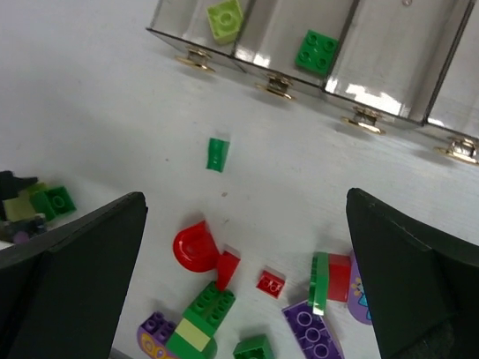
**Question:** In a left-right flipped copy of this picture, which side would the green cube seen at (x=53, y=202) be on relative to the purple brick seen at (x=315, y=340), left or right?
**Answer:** right

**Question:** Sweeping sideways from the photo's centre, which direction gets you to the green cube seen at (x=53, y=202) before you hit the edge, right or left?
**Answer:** left

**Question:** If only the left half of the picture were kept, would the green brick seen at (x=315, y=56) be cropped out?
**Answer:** yes

